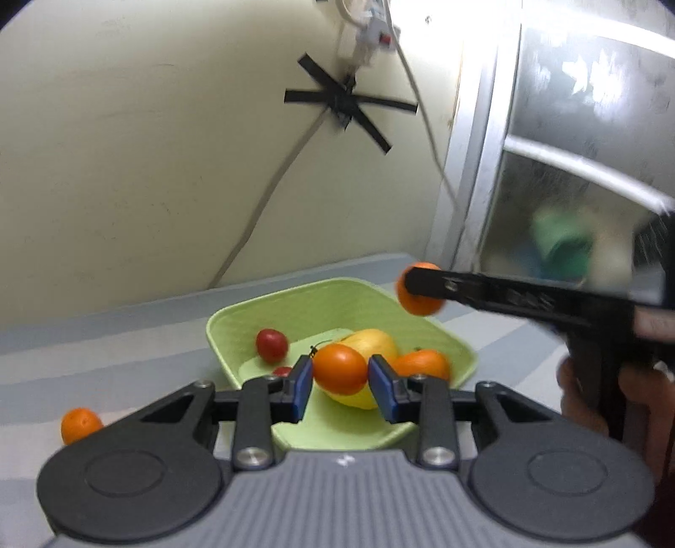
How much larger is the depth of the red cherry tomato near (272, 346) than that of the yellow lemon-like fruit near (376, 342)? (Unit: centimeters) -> ~4.3 centimetres
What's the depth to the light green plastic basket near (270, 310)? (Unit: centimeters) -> ~28.3 centimetres
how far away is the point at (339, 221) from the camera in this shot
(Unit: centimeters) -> ~47.8 centimetres
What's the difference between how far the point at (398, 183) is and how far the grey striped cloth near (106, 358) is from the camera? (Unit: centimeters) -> ~26.8 centimetres
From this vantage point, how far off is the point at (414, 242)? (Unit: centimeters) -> ~60.6 centimetres
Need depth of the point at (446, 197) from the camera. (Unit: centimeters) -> ~57.0 centimetres
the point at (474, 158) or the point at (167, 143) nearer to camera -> the point at (167, 143)
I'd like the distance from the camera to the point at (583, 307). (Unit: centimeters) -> ~10.7 centimetres
